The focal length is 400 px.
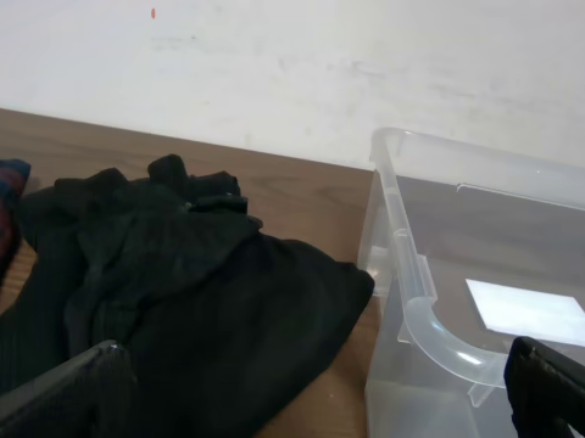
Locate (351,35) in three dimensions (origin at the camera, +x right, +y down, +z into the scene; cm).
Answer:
(7.9, -24.4, 52.2)

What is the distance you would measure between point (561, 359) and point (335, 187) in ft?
1.590

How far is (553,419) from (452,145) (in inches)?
12.86

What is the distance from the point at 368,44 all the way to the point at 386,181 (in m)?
0.331

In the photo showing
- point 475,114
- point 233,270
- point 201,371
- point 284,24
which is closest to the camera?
point 201,371

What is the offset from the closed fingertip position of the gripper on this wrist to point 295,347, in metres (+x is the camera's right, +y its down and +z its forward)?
(-0.001, 0.050, 0.162)

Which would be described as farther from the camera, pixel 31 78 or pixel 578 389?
pixel 31 78

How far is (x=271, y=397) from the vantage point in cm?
23.6

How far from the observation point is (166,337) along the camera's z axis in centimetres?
24.1

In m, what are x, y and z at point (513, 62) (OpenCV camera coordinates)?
(0.305, -0.216, 0.529)

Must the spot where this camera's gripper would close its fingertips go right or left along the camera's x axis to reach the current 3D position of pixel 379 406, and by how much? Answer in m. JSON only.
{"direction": "right", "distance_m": 0.053}

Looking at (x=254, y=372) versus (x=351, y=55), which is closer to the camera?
(x=254, y=372)

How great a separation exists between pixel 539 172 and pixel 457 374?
0.993 feet

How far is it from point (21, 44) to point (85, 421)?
633 millimetres

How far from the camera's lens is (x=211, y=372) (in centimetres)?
23.4

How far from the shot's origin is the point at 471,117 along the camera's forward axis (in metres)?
0.570

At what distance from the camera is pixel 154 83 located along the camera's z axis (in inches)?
22.36

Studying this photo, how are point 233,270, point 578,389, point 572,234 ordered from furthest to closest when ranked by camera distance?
point 572,234, point 233,270, point 578,389

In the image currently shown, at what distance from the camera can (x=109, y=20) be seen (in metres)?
0.528

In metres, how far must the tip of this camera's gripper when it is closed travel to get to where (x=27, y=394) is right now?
0.055

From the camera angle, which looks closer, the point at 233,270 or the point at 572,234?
the point at 233,270

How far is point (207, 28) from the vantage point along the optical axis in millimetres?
527

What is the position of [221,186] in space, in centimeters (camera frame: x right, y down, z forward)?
(-7.0, -3.2, 39.5)

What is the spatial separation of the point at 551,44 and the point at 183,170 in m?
0.508

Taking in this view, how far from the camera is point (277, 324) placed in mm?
265

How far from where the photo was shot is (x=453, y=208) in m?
0.398

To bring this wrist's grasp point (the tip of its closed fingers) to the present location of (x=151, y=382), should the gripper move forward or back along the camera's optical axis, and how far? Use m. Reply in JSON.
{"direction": "forward", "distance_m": 0.127}
